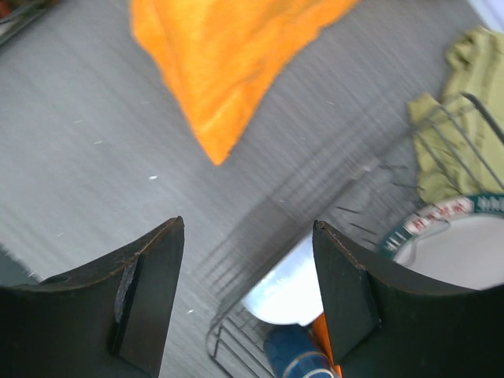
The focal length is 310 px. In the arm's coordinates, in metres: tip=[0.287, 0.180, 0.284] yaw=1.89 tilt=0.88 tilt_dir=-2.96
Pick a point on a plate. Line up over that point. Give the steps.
Plate: at (449, 242)
Spot straight below the gripper: (219, 201)
Error right in the image: about 0.277 m
Error up in the image: about -0.047 m
Image right, in the arm's axes = (cos(yaw), sin(yaw)) = (cos(1.89), sin(1.89)) = (-0.314, 0.949)
Image up, in the arm's axes = (-sin(yaw), cos(yaw)) = (-0.949, -0.314)
Move = error right * image right + error up * image up = 0.277 * (-0.314, 0.949) + (-0.047) * (-0.949, -0.314) = (-0.042, 0.278) m
Target = tip + move = (0.287, 0.180) + (-0.042, 0.278) = (0.245, 0.458) m
Length of the move = sqrt((-0.042)^2 + 0.278^2) = 0.281 m
Lined up already (within 0.02 m)? 0.281 >= 0.02, so no
